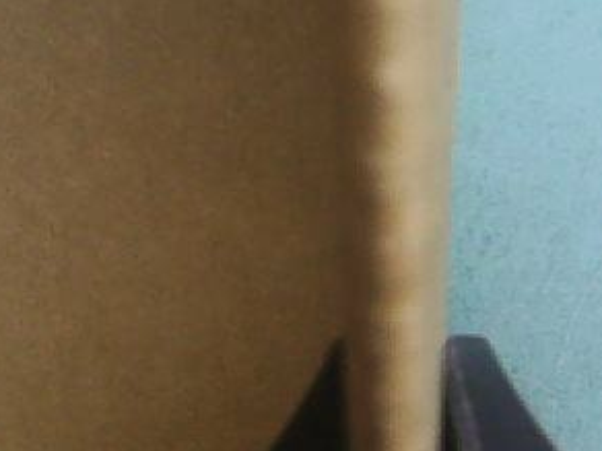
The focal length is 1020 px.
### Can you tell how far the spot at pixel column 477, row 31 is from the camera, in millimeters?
398 mm

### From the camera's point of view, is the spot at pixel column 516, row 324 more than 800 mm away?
no

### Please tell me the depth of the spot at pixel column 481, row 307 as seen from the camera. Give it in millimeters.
371 mm

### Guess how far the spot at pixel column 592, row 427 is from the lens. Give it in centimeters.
35.7 cm

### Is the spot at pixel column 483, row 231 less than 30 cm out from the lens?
no

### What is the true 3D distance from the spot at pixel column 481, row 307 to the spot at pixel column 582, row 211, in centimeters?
5.3 cm

